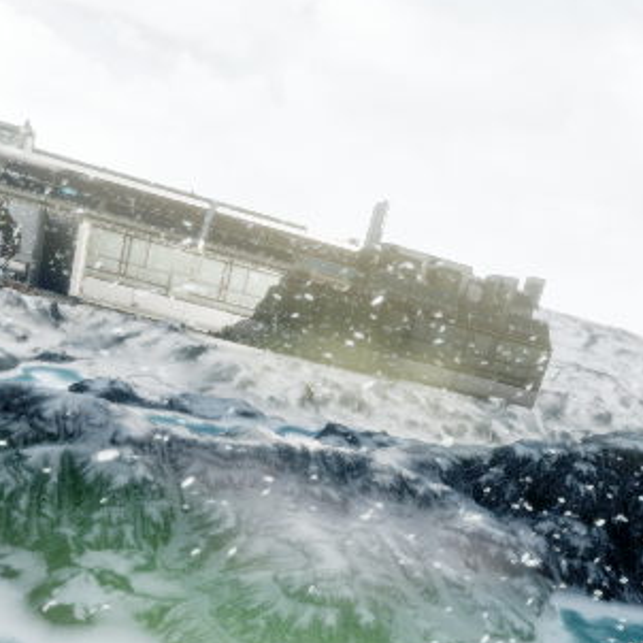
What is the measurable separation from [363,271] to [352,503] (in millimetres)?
17017

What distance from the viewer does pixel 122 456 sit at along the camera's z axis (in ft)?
33.0

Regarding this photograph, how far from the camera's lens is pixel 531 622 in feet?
33.5

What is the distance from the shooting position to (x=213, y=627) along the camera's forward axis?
7681 mm

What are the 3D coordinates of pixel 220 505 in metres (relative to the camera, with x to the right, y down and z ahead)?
(-1.53, 2.83, 10.08)

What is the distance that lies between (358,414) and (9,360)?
10.2 metres

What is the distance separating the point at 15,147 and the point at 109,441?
21.1 m

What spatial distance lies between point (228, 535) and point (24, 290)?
17.2m

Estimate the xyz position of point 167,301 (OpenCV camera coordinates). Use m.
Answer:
(-5.63, -0.51, 25.94)

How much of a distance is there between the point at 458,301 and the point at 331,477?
17.7 m

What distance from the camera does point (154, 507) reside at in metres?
9.52

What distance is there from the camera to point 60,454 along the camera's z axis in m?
9.88

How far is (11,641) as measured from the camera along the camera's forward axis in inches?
283

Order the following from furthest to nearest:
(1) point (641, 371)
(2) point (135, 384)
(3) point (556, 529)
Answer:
1. (1) point (641, 371)
2. (2) point (135, 384)
3. (3) point (556, 529)

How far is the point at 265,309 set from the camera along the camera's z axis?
86.2 feet

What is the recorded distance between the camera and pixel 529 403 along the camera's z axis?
2755 cm

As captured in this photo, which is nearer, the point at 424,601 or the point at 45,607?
the point at 45,607

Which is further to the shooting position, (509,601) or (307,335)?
(307,335)

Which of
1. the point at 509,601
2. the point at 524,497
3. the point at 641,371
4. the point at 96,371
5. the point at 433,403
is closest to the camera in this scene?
the point at 509,601

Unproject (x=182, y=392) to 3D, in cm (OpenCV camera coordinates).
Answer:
(-394, 216, 1956)

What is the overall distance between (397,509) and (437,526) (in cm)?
84

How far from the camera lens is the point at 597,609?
11.7 m
